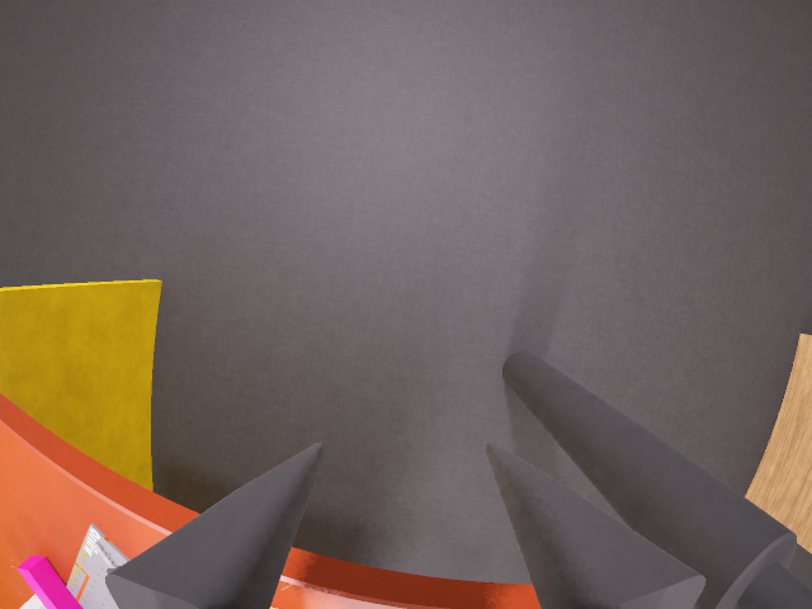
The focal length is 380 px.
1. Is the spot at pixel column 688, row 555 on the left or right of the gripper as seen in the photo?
right
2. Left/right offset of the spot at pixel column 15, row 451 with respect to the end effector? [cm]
left: 26.7 centimeters
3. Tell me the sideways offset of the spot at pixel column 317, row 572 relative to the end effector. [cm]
left: 4.5 centimeters
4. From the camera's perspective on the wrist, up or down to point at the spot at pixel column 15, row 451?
down
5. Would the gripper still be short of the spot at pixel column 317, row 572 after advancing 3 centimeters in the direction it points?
no
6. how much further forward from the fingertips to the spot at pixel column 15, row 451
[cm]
approximately 0.5 centimeters
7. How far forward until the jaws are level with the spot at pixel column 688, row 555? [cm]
approximately 3.2 centimeters
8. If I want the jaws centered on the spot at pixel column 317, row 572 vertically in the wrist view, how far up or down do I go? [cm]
down: 8.5 centimeters
